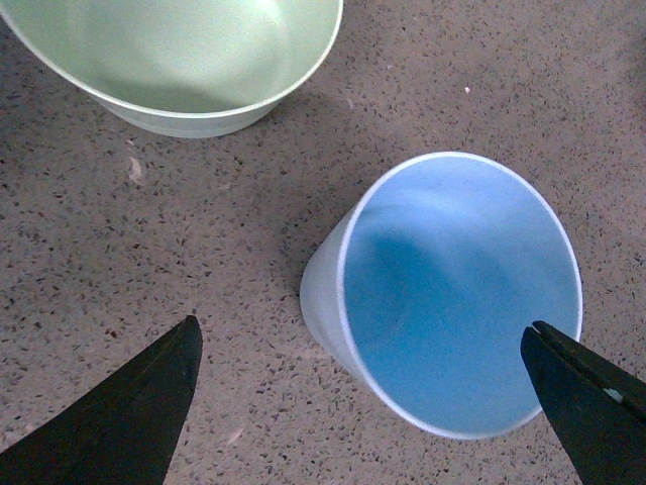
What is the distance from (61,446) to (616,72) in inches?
14.28

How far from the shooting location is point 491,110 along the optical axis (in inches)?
9.27

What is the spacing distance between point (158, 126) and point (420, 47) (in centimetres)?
15.6

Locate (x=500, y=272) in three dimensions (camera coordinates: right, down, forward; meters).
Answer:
(0.063, 0.008, 0.142)

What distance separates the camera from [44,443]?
0.061 metres

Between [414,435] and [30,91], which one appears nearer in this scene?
[30,91]

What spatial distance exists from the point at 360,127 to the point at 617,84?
20.6 cm

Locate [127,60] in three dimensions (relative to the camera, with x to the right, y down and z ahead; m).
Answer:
(-0.081, -0.079, 0.167)

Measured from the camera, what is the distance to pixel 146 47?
17.1cm

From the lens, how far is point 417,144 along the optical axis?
21.4 centimetres

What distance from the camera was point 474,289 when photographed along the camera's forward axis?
151 mm

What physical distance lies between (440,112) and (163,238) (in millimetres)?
160

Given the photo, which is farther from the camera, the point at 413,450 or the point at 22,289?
the point at 413,450

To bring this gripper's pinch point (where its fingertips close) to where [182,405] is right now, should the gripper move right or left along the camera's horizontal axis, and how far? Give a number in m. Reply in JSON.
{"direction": "left", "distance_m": 0.040}

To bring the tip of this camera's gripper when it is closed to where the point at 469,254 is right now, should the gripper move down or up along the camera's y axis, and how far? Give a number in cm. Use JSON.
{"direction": "up", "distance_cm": 1.9}

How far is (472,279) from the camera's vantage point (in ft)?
0.501

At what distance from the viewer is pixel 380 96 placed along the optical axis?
0.212m

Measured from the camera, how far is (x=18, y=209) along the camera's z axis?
0.493 feet

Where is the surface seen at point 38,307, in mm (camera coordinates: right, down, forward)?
(-104, 22, 147)

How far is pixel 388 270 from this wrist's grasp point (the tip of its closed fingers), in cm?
9.1

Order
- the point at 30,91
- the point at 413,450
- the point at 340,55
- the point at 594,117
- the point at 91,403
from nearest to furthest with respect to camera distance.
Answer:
the point at 91,403, the point at 30,91, the point at 413,450, the point at 340,55, the point at 594,117

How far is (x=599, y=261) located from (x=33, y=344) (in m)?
0.286

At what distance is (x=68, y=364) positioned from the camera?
0.481 ft

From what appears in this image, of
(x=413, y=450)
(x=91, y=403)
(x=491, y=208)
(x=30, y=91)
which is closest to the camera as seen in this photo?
(x=91, y=403)

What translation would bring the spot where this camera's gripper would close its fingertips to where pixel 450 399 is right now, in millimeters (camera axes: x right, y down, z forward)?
(29, 24, 18)

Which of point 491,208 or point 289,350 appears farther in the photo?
point 289,350

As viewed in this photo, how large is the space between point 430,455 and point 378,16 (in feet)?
0.748
